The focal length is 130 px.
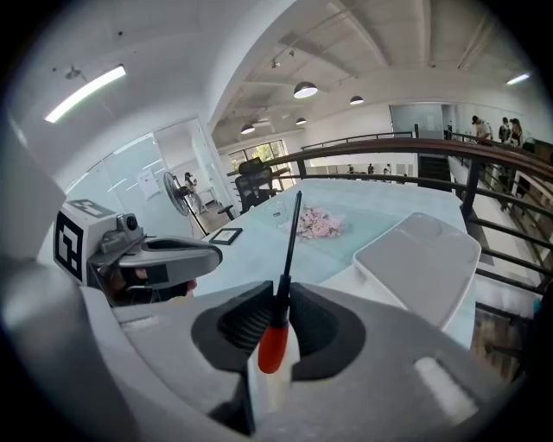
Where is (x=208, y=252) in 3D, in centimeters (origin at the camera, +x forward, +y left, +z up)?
(12.4, 7.4, -3.7)

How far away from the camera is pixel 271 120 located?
4.722 m

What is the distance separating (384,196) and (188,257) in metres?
0.714

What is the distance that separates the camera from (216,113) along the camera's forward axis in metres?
1.855

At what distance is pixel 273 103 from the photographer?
415.2 centimetres

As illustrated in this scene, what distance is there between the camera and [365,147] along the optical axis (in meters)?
0.655

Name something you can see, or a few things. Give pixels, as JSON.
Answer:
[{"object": "screwdriver", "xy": [274, 344]}]

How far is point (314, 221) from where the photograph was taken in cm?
41.8

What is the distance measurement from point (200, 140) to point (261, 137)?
334.4 cm

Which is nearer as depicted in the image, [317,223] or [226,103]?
[317,223]

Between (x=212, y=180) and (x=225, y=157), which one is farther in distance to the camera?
(x=225, y=157)

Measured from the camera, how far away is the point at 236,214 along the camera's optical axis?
3.004 metres

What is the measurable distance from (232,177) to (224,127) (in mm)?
2912

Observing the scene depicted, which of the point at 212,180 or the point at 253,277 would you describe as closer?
the point at 253,277

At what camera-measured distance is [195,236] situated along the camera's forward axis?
2.499 metres

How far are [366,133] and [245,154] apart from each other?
5118 mm

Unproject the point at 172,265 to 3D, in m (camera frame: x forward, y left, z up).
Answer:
(0.093, 0.095, -0.043)

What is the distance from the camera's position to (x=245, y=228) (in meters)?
0.645
